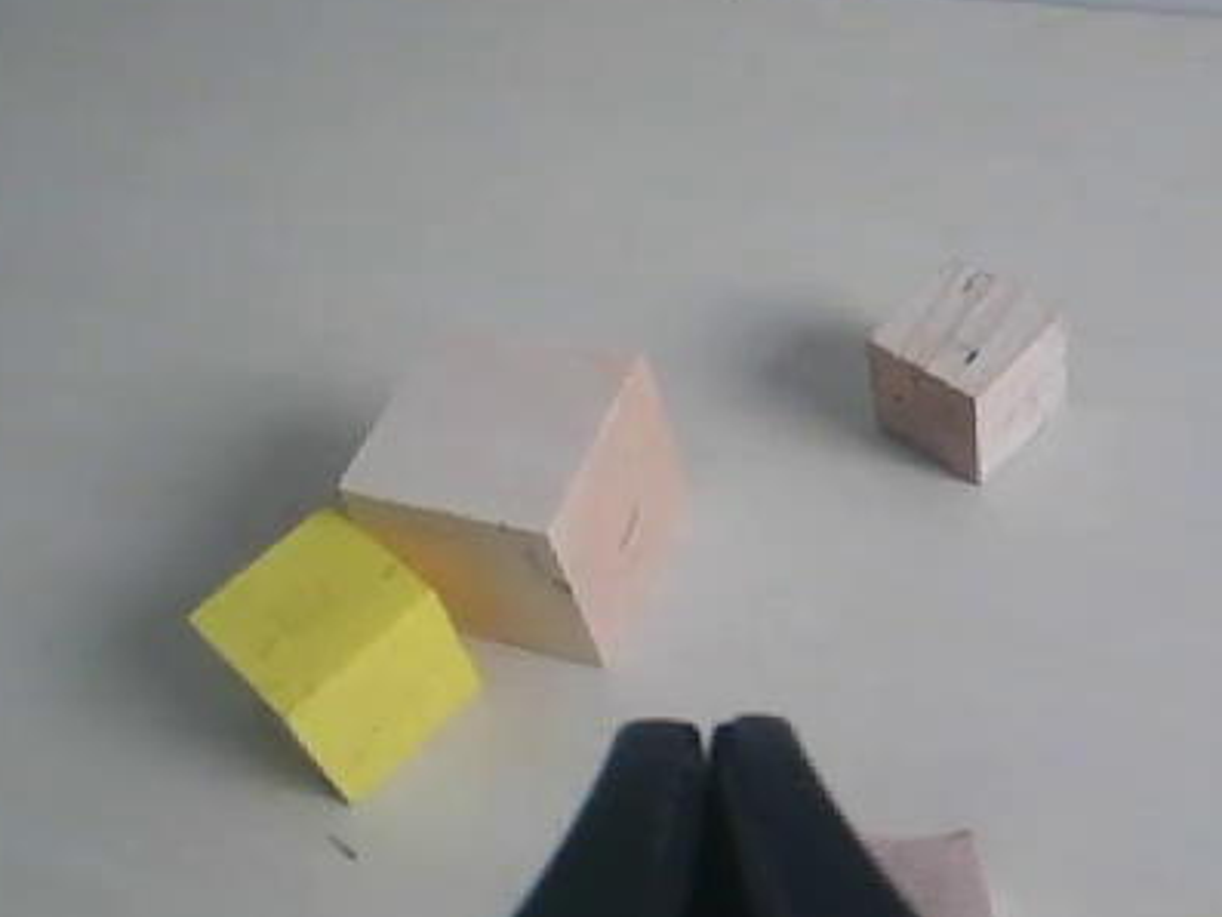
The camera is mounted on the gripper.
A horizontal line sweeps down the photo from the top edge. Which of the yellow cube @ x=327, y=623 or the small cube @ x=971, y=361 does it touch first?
The small cube.
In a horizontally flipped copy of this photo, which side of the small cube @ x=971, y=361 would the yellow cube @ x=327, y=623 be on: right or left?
Right.
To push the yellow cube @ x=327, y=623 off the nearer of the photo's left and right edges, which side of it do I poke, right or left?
Right.
